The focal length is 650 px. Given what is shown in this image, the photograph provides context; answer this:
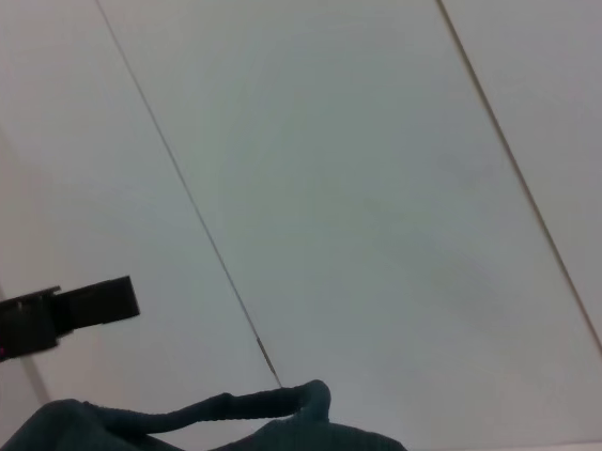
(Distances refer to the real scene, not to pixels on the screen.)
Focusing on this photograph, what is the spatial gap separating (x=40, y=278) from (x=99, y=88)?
0.559 m

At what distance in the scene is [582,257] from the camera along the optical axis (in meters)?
0.458

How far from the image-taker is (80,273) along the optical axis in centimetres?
102.9

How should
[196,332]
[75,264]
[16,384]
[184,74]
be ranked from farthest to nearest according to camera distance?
[16,384]
[75,264]
[196,332]
[184,74]

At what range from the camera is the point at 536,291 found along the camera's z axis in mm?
490

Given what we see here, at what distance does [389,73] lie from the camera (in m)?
0.516

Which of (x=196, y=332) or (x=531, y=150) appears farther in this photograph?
(x=196, y=332)

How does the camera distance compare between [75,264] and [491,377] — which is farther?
[75,264]

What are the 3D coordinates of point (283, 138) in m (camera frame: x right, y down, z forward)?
(-0.016, -0.084, 0.622)

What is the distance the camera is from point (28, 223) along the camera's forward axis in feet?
3.905

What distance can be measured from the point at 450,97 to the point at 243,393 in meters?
0.490

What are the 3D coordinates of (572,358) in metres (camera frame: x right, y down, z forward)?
(0.203, 0.100, 0.487)

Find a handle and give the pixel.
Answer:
[219,408]

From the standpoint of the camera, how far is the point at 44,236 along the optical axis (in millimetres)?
1160

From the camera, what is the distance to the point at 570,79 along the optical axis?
426 millimetres

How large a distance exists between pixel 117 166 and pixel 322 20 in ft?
1.350

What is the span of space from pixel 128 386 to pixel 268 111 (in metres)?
0.613

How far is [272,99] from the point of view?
61.5 centimetres
